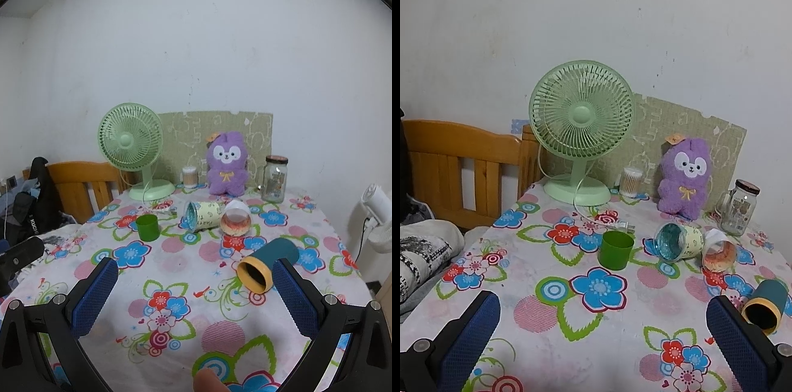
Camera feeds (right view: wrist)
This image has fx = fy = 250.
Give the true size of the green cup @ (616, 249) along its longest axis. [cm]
6.9cm
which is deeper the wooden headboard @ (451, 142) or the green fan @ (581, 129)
the wooden headboard
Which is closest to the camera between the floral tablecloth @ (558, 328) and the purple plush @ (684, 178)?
the floral tablecloth
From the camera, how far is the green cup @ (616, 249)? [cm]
38.1cm
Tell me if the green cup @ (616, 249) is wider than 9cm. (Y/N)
N
